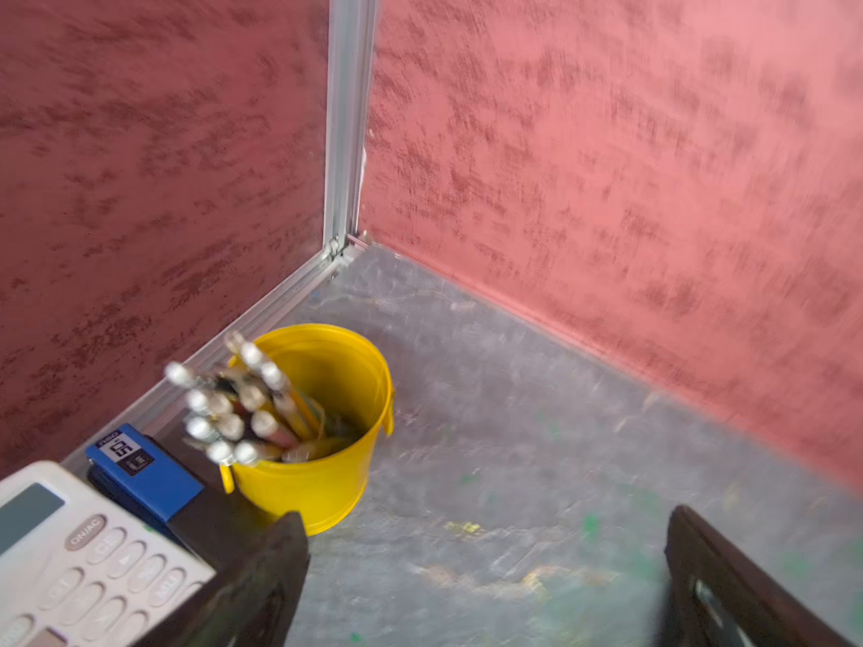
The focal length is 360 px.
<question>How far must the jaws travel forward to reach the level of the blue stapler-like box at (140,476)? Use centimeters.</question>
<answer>9.6 centimeters</answer>
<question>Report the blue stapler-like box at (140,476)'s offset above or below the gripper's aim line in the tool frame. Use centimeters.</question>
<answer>9.3 centimeters down</answer>
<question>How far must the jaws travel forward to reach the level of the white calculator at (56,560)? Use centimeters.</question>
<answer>5.9 centimeters</answer>
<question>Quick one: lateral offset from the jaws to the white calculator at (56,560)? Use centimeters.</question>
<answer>23.4 centimeters left</answer>
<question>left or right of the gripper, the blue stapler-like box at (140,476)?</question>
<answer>Left</answer>
